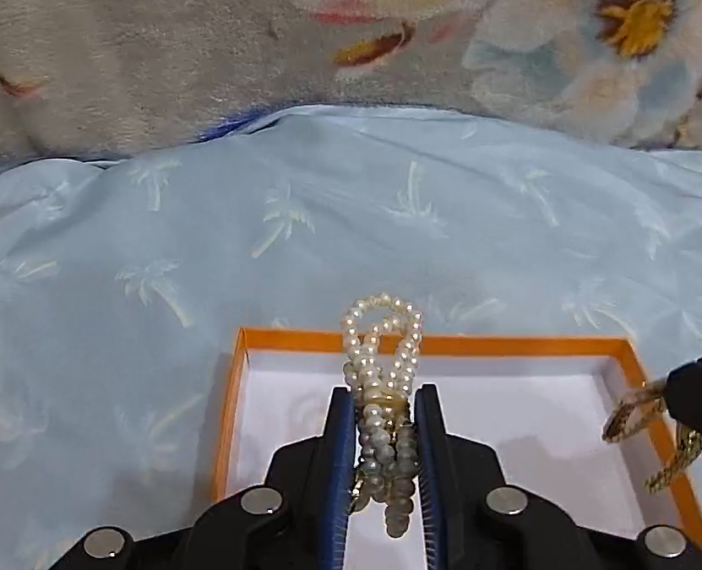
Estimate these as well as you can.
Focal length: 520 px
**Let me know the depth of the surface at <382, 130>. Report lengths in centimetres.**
35.5 cm

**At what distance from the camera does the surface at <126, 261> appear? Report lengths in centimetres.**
29.1 cm

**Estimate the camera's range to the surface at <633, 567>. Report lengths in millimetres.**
64 mm

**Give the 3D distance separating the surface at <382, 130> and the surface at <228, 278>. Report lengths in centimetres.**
15.1 cm

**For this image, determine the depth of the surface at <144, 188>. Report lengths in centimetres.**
33.2 cm

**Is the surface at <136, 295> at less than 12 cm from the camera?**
no

